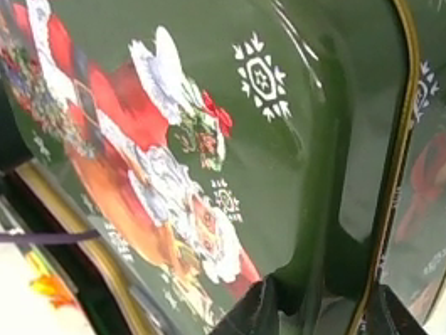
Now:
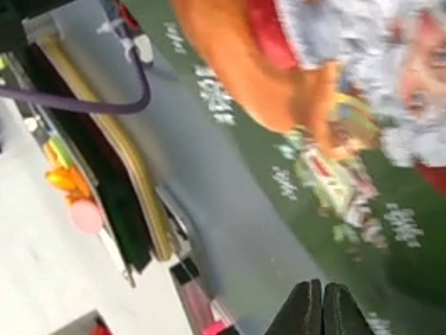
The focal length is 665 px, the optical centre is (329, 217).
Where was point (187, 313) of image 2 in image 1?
out of view
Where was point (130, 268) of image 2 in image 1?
out of view
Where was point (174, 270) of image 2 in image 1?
out of view
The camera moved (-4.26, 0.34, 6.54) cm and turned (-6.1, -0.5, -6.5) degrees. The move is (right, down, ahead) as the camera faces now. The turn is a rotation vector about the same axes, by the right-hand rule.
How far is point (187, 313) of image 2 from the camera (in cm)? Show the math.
Same point in image 1: out of view, so can't triangulate
Depth ≈ 87.6 cm
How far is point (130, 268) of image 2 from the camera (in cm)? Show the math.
Same point in image 1: out of view, so can't triangulate
Depth ≈ 80.9 cm
